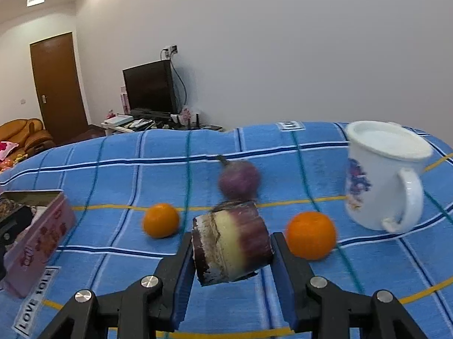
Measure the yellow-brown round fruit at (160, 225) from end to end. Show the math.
Physical size: about 3.7 cm
Opposite edges: (160, 203), (160, 238)
Size in the image = 238 - 203 = 35 px
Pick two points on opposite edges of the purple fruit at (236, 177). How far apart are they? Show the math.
Physical size: about 4.8 cm
Opposite edges: (219, 177), (260, 179)
Size in the image = sqrt((260 - 219)^2 + (179 - 177)^2) = 41 px
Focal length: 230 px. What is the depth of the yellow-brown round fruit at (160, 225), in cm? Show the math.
Depth = focal length * physical size / size in the image = 230 * 3.7 / 35 = 24.3 cm
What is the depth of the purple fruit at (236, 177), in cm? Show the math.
Depth = focal length * physical size / size in the image = 230 * 4.8 / 41 = 26.9 cm
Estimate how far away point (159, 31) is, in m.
1.598
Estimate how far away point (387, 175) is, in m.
0.176
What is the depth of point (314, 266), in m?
0.184
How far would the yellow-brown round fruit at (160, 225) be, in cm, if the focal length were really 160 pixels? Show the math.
Depth = focal length * physical size / size in the image = 160 * 3.7 / 35 = 16.9 cm
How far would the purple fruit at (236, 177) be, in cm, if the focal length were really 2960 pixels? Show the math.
Depth = focal length * physical size / size in the image = 2960 * 4.8 / 41 = 346.5 cm
